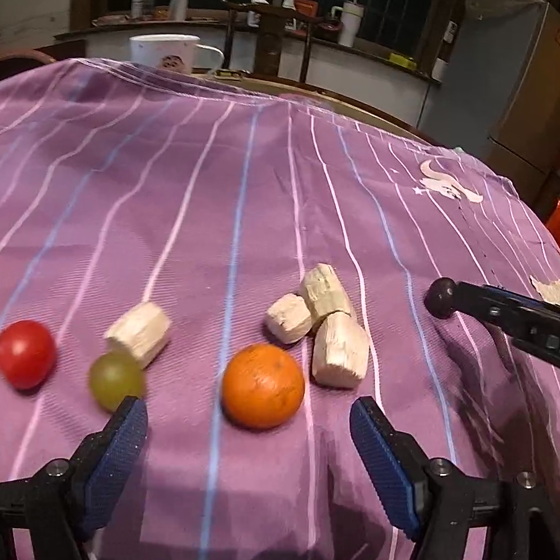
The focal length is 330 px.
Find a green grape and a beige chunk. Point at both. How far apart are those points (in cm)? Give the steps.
Green grape: at (117, 376), depth ~ 12.4 cm
Beige chunk: at (339, 357), depth ~ 14.3 cm
Gap in the image plane ~ 9.6 cm
Depth gap = 14.3 - 12.4 = 1.9 cm
Distance = sqrt(gap in the image plane**2 + depth gap**2) = sqrt(9.6**2 + 1.9**2) = 9.8 cm
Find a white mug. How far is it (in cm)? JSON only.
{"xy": [169, 52], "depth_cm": 32.5}
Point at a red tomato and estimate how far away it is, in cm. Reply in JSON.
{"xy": [26, 352], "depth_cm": 12.0}
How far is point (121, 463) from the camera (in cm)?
8.6
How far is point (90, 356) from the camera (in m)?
0.147
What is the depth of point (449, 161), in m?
0.409
